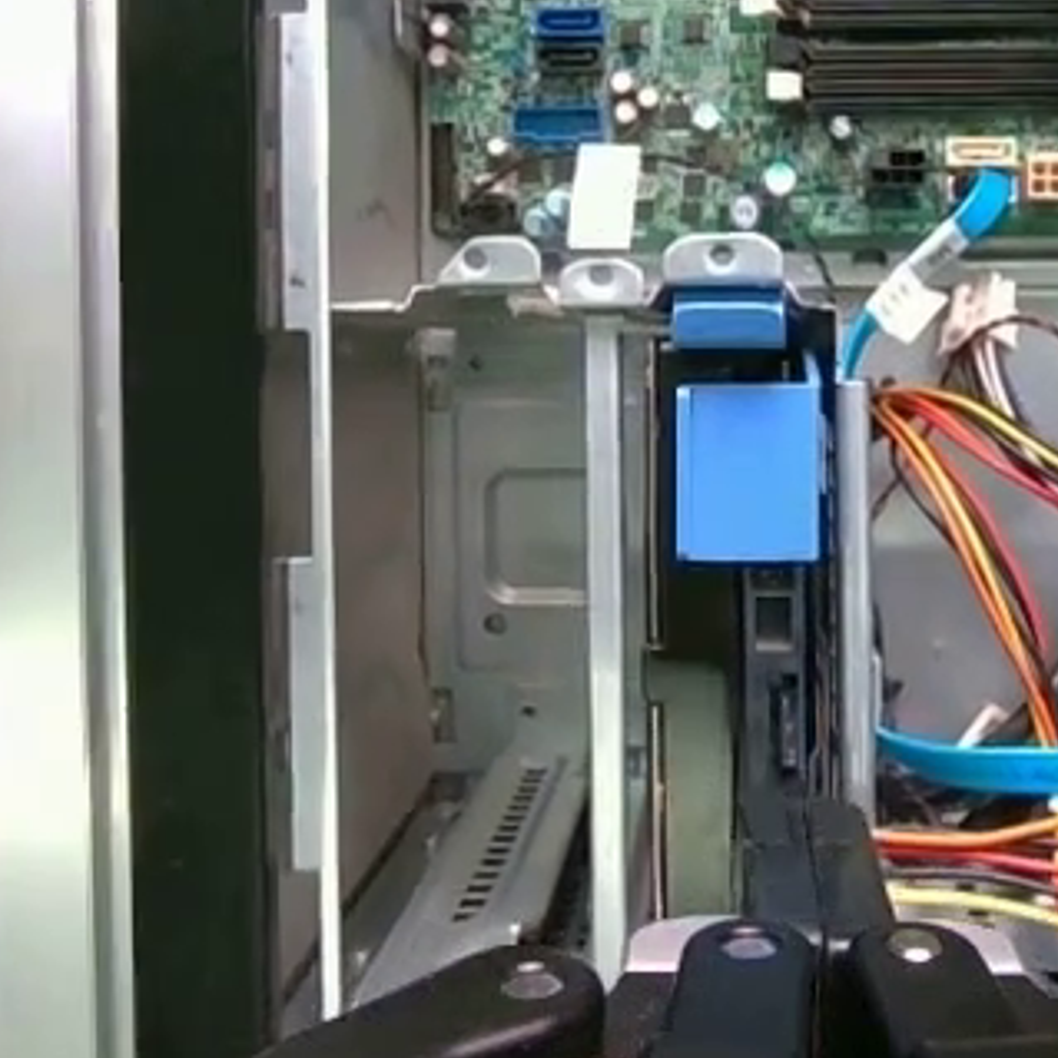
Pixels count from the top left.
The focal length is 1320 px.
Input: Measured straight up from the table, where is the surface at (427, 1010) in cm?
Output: 24.6 cm
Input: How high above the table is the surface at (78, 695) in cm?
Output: 0.0 cm
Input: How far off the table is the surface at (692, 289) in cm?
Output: 15.2 cm
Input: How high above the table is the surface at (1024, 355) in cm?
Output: 0.0 cm
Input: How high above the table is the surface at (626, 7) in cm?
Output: 1.5 cm
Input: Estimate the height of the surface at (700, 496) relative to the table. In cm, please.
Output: 15.4 cm
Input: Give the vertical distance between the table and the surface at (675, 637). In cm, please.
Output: 15.0 cm
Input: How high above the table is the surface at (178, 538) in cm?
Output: 17.2 cm
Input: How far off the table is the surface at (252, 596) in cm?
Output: 17.1 cm
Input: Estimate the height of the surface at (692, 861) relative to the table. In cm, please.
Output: 15.0 cm
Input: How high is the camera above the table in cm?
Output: 34.6 cm
